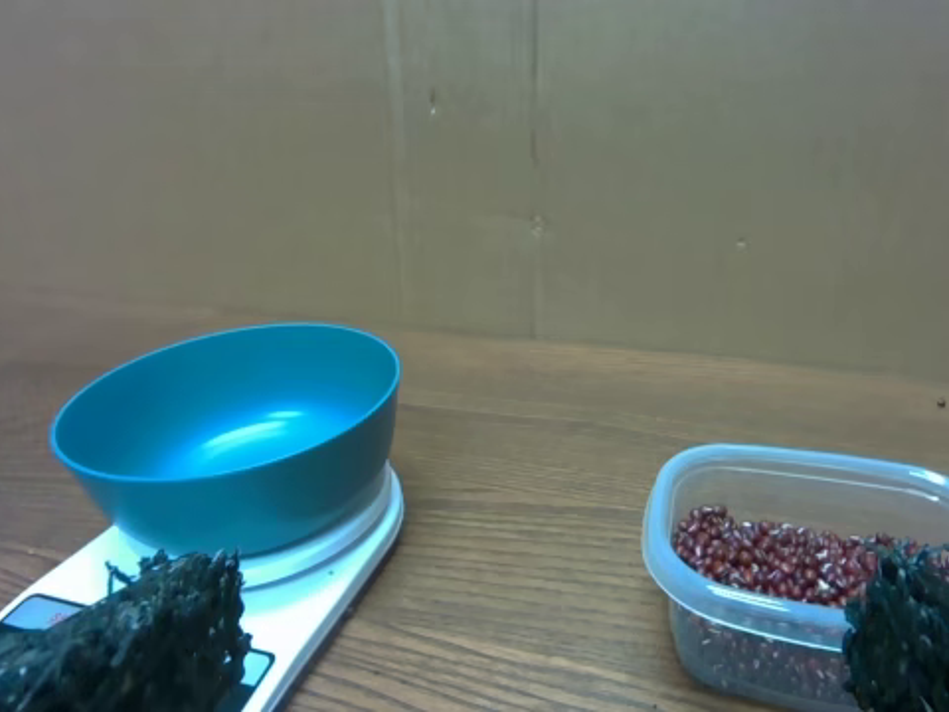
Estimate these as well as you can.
Which side of the frame should the arm head for if it wants to avoid the bowl @ (220, 442): right or left?
Right

Suppose the scale @ (309, 580) gets bumped leftward in the photo. Does that move it toward the centre?
No

Suppose you stand behind the camera facing the same way. Which shoulder, left or right, is the scale @ (309, 580) farther from?
Right

If a curtain were drawn across the photo starting from the right edge, would the bowl @ (220, 442) be hidden before the centre is?
No

